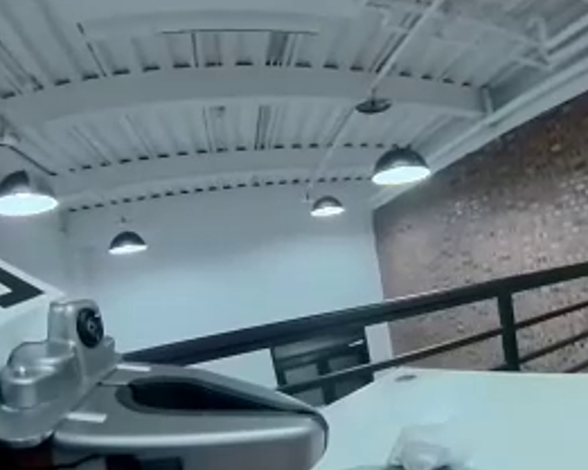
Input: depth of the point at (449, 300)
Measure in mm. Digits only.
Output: 1216
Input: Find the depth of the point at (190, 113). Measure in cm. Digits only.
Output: 363.3
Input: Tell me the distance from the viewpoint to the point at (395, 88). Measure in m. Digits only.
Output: 3.030
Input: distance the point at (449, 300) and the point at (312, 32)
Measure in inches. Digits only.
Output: 71.1
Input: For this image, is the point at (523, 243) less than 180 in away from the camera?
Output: yes
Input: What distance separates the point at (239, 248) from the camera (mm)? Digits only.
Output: 5785
